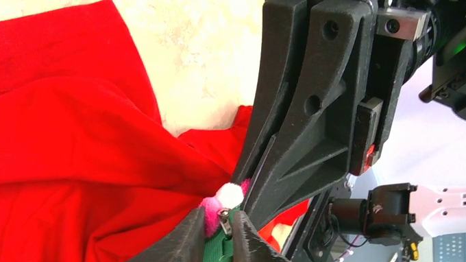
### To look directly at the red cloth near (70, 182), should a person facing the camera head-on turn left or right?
right

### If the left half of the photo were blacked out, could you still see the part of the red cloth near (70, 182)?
no

